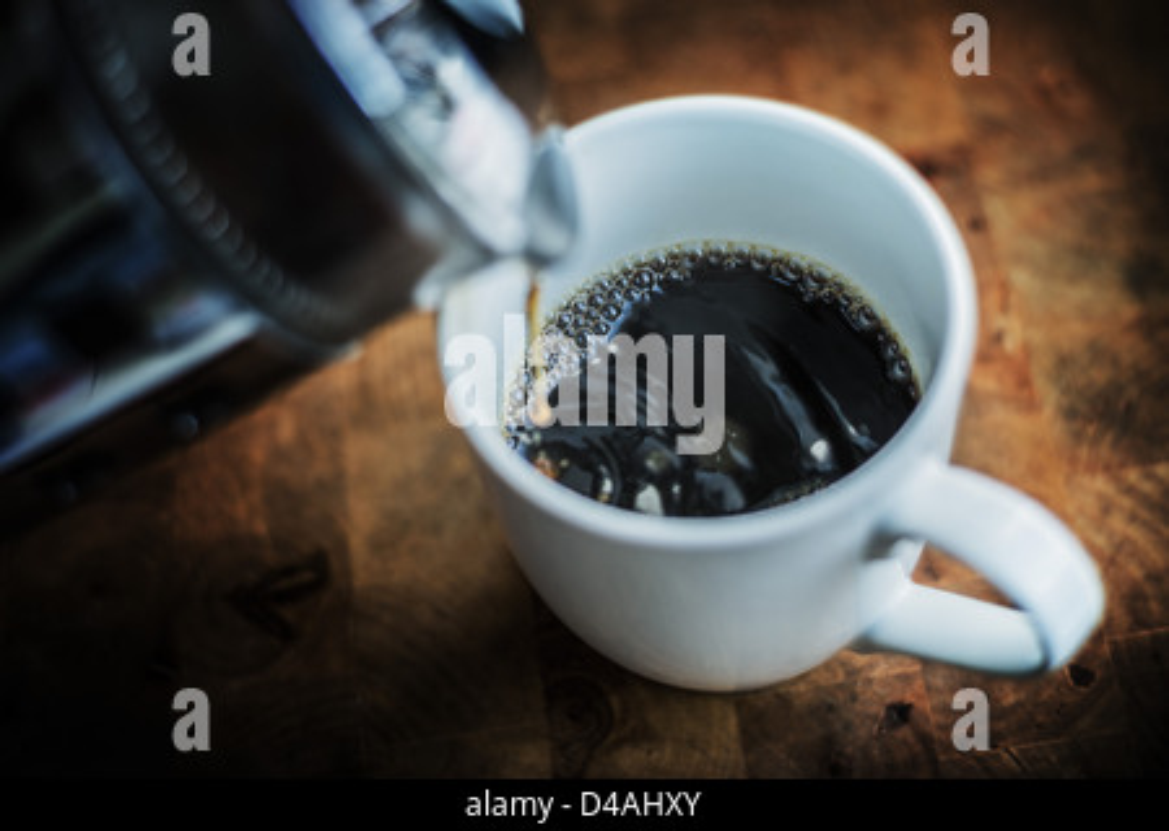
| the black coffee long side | 7.5cm |
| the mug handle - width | 3.6cm |
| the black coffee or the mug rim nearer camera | The mug rim |
